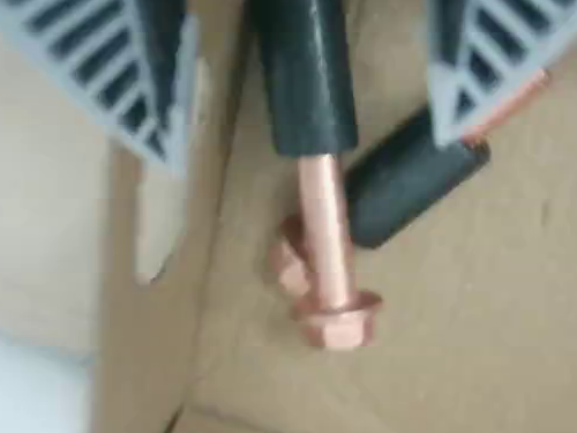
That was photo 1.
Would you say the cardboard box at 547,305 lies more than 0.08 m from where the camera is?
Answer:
Yes
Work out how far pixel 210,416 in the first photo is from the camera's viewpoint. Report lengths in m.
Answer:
Approximately 0.198 m
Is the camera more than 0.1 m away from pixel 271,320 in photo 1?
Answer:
Yes
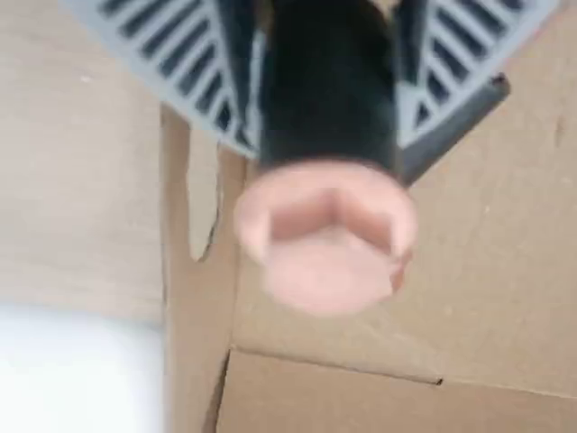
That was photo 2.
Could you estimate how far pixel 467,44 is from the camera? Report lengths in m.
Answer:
Approximately 0.095 m
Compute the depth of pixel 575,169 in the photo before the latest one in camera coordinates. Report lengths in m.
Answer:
Approximately 0.154 m
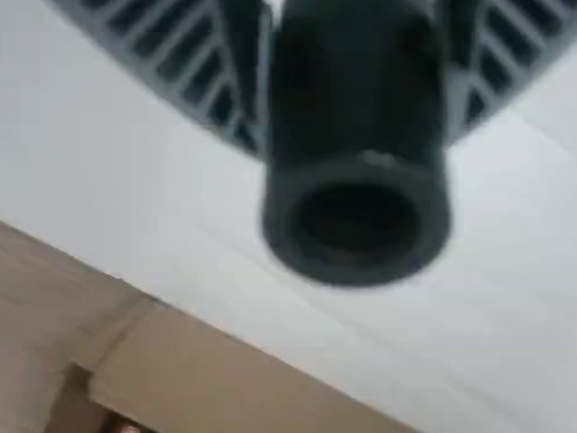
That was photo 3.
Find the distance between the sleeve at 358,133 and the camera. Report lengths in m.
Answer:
Approximately 0.051 m
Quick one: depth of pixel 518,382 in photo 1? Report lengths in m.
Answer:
Approximately 0.172 m
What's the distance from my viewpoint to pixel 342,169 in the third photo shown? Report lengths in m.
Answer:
Approximately 0.051 m
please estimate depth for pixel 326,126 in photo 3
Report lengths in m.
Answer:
Approximately 0.053 m
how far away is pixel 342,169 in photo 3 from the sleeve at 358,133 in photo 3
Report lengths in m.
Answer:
Approximately 0.004 m
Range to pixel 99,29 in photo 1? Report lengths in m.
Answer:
Approximately 0.104 m
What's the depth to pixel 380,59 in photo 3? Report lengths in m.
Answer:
Approximately 0.056 m
